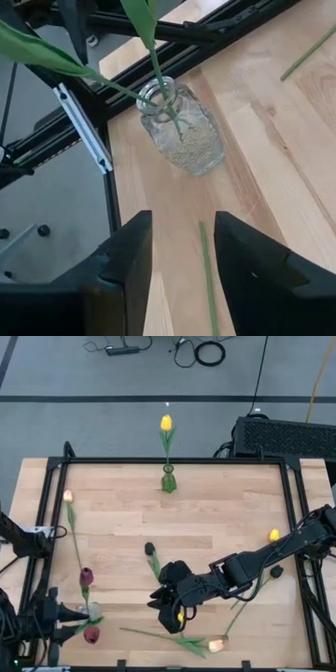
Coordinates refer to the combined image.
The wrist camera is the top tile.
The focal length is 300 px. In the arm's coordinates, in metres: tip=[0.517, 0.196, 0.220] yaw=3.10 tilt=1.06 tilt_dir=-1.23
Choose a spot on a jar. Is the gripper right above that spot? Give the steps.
Jar: at (184, 131)
Spot straight below the gripper: (311, 305)
Offset right in the picture ≈ -0.063 m
Offset up in the picture ≈ 0.157 m
Picture right, in the arm's axes = (cos(yaw), sin(yaw)) = (cos(3.10), sin(3.10)) = (-0.999, 0.042)
Picture up, in the arm's axes = (-sin(yaw), cos(yaw)) = (-0.042, -0.999)
Move = offset right × picture right + offset up × picture up = -0.063 × (-0.999, 0.042) + 0.157 × (-0.042, -0.999) = (0.056, -0.159) m
New position = tip + move = (0.517, 0.196) + (0.056, -0.159) = (0.573, 0.037) m
Length of the move = √(0.056² + (-0.159)²) = 0.169 m
Lined up (within 0.02 m)? 0.169 ≥ 0.02, so no
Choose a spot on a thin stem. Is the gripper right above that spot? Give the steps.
Thin stem: at (207, 266)
Spot straight below the gripper: (311, 305)
Offset right in the picture ≈ -0.091 m
Offset up in the picture ≈ 0.045 m
Picture right, in the arm's axes = (cos(yaw), sin(yaw)) = (cos(3.10), sin(3.10)) = (-0.999, 0.042)
Picture up, in the arm's axes = (-sin(yaw), cos(yaw)) = (-0.042, -0.999)
Move = offset right × picture right + offset up × picture up = -0.091 × (-0.999, 0.042) + 0.045 × (-0.042, -0.999) = (0.089, -0.049) m
New position = tip + move = (0.517, 0.196) + (0.089, -0.049) = (0.606, 0.147) m
Length of the move = √(0.089² + (-0.049)²) = 0.102 m
Lined up (within 0.02 m)? 0.102 ≥ 0.02, so no
